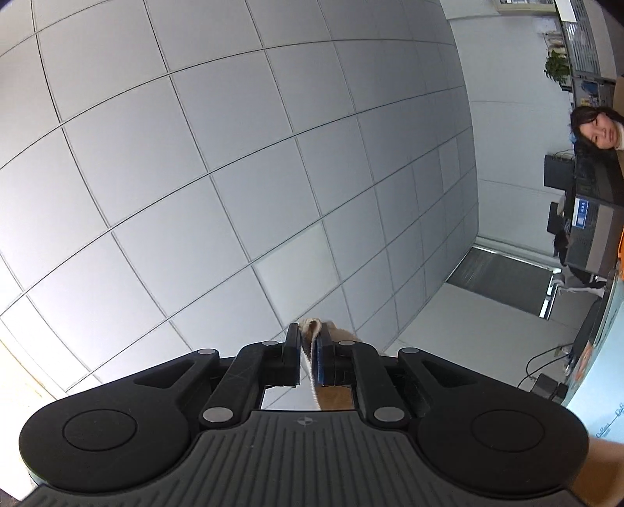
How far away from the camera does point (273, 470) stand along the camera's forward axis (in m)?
0.041

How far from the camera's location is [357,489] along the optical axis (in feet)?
0.120

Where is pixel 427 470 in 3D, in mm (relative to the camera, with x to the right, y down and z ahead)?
(23, 38, 38)

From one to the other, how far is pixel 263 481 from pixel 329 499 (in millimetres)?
11

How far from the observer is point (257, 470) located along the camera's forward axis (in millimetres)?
41

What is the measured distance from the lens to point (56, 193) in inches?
22.82

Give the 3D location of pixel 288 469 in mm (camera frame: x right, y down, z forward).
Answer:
(-2, 37, 41)

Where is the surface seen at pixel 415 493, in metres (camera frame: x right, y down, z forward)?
(0.019, 0.039, 0.034)

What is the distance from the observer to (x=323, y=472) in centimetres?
4.0

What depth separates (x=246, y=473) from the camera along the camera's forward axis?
4.0 cm

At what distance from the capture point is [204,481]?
0.120 feet

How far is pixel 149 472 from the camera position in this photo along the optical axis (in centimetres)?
3.6

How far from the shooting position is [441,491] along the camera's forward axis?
0.108 feet
